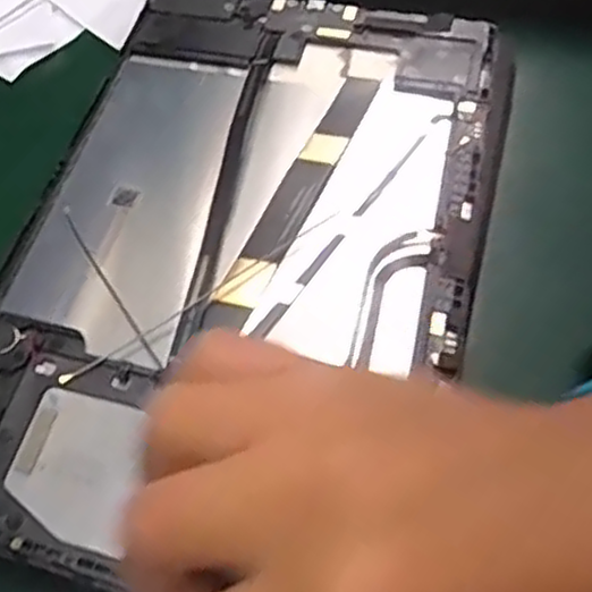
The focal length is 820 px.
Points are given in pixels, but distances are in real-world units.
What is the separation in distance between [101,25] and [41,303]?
0.567ft

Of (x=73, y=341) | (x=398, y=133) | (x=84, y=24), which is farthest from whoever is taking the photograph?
(x=84, y=24)

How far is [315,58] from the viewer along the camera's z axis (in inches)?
12.85

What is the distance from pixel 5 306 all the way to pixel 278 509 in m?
0.146

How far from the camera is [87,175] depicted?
29.5cm

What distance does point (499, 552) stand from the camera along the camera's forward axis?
154 mm

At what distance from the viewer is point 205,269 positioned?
0.885ft

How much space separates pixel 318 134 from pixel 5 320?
13.1 cm

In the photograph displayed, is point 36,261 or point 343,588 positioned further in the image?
point 36,261

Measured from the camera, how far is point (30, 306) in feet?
0.866

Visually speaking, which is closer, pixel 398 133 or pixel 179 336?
pixel 179 336

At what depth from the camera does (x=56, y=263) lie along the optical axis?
274 mm

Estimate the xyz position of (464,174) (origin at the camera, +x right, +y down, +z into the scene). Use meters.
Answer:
(0.058, -0.043, 0.294)

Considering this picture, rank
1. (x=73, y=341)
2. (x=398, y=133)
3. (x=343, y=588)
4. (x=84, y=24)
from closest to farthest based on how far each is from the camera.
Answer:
(x=343, y=588)
(x=73, y=341)
(x=398, y=133)
(x=84, y=24)

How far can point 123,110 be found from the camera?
0.313 metres

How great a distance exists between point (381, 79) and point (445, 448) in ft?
0.631

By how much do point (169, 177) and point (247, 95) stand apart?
0.154 feet

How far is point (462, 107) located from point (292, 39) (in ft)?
0.243

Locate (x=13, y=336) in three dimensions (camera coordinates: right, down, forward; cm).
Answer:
(-9.0, 1.3, 25.5)

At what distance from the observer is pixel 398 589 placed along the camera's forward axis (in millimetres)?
148

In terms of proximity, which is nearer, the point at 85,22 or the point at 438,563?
the point at 438,563

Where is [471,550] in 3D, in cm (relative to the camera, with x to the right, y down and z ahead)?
(2.9, 4.2, 15.3)

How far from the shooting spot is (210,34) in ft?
1.088
